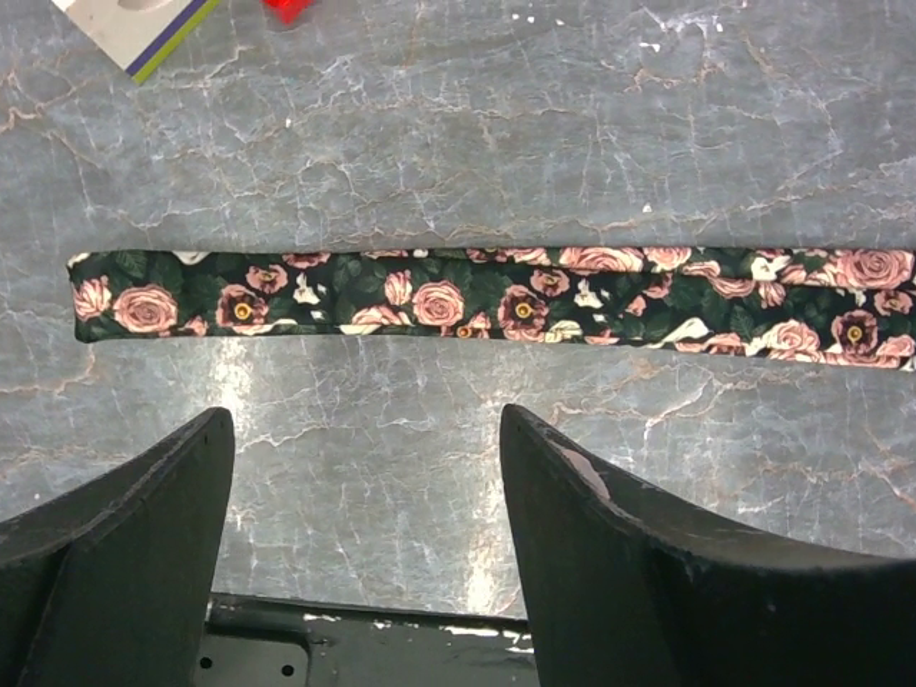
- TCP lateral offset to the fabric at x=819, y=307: 8.6 inches right.
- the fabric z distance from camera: 11.6 inches.
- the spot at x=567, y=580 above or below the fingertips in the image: Below.
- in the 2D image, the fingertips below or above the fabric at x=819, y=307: Below.
